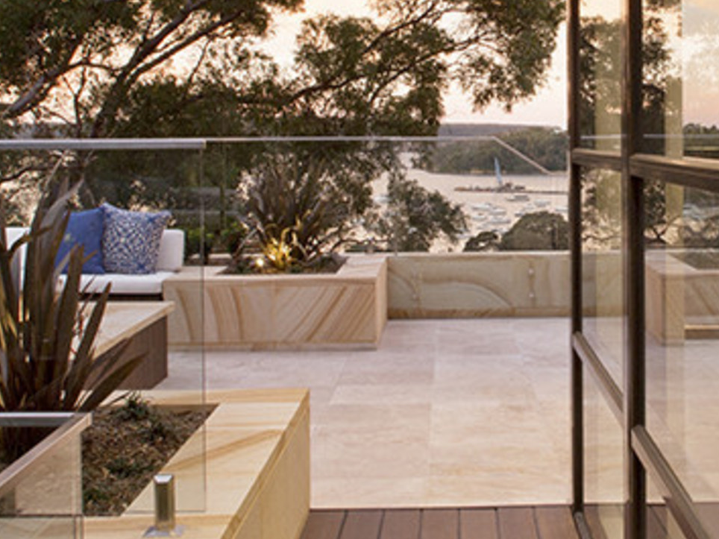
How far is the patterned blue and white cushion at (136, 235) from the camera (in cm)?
361.3
